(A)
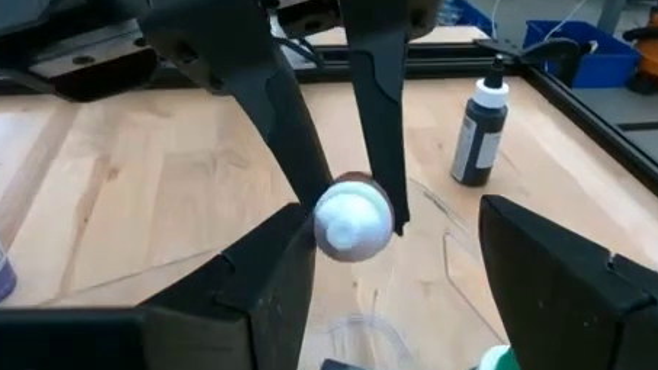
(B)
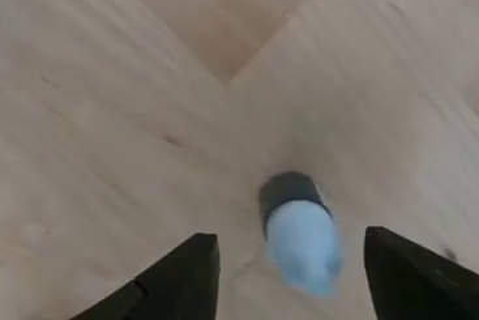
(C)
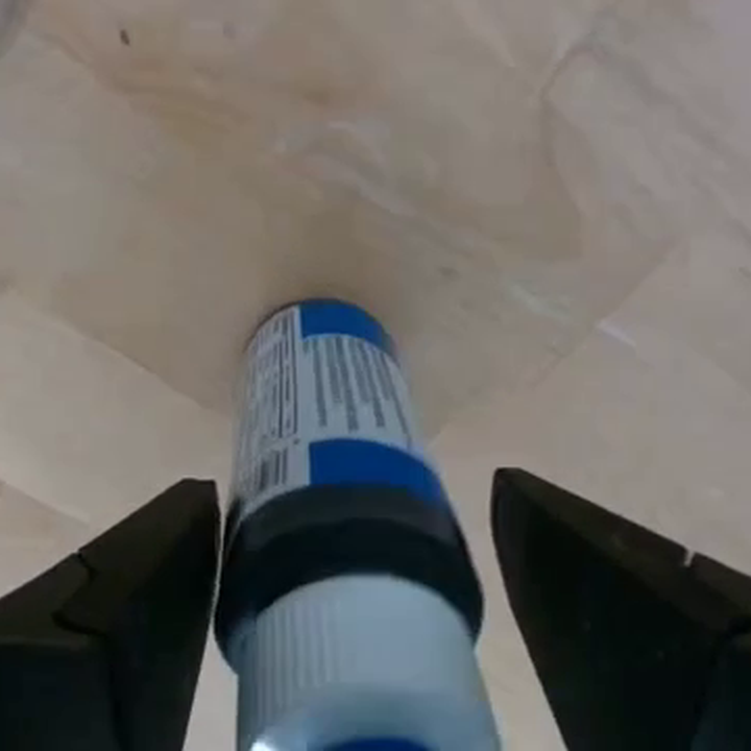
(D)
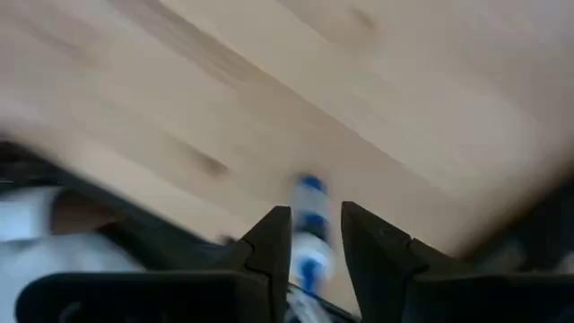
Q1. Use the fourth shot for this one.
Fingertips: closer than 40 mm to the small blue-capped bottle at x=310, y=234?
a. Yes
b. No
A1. b

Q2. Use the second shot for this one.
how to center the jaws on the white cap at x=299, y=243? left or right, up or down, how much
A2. 3 mm to the right; 4 mm down.

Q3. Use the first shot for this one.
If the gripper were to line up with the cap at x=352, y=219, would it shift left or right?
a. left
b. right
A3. a

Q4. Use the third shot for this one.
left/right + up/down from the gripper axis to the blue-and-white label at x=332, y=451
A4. 5 mm to the left; 16 mm up.

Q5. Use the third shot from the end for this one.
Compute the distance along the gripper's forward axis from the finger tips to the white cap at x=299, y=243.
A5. 6 mm.

